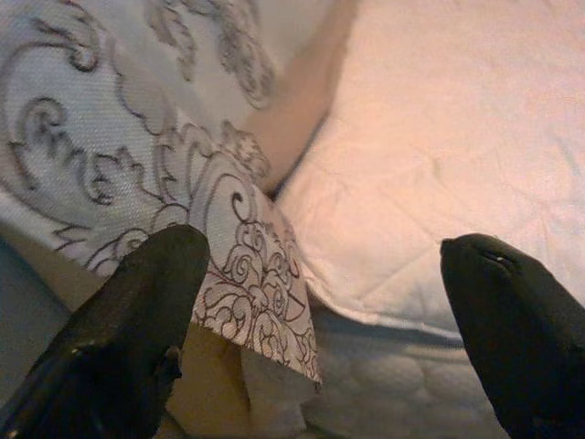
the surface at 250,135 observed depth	282 mm.
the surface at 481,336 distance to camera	79 mm.
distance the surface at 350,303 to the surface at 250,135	169 mm.
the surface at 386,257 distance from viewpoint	333 mm.
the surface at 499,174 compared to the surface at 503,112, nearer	The surface at 499,174.
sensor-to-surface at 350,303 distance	332 mm.
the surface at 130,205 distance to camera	123 mm.
